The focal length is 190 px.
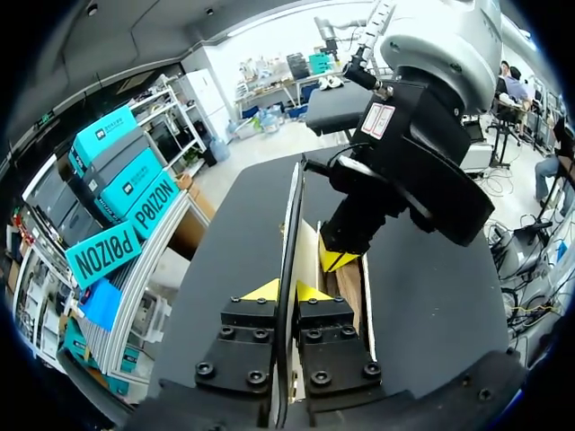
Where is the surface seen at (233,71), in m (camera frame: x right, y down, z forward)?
(-1.379, -3.653, 3.720)

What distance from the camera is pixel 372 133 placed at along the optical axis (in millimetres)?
111

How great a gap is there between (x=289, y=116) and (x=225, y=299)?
4225mm

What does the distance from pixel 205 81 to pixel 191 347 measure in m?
4.731

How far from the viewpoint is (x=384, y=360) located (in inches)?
7.15

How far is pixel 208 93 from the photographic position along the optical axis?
3405 millimetres

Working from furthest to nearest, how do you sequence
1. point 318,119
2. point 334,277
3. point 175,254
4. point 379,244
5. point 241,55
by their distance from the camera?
point 241,55
point 175,254
point 318,119
point 379,244
point 334,277

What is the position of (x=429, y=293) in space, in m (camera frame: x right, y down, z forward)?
(0.225, 0.126, 0.220)

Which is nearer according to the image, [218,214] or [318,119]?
[218,214]

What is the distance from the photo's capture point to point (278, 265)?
373 mm

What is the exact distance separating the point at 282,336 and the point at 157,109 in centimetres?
369.9

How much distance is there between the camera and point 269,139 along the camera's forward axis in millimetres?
3542

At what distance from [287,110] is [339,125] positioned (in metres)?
3.433

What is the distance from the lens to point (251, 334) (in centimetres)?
6.8

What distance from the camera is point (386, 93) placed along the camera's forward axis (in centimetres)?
9.3

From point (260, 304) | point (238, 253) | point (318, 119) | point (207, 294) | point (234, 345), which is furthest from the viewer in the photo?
point (318, 119)

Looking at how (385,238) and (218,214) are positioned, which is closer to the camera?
(385,238)

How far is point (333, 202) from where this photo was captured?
1.455ft

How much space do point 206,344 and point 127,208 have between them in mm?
678

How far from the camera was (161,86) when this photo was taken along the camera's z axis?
7.810 feet

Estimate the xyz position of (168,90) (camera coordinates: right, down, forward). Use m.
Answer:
(-2.177, -2.275, 2.429)

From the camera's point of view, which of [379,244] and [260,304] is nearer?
[260,304]

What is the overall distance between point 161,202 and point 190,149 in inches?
129.49
